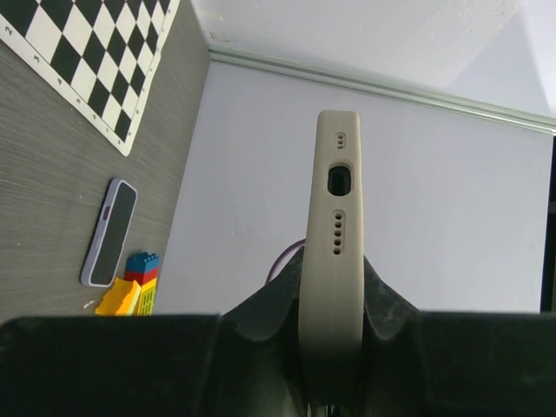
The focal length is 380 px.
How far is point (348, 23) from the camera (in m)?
0.745
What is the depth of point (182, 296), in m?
0.841
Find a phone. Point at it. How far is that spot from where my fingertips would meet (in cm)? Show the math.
Where the fingertips would meet: pixel (326, 256), depth ≈ 14.9 cm
Phone: pixel (118, 208), depth ≈ 54.0 cm
Forward = object depth − fingertip depth = 54.0 − 14.9 = 39.1 cm
Right of the fingertips ≈ -30.9 cm
Down from the fingertips ≈ -2.0 cm
Straight-line distance = √(forward² + right² + down²) = √(39.1² + (-30.9)² + (-2.0)²) = 49.9 cm
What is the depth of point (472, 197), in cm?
97.1
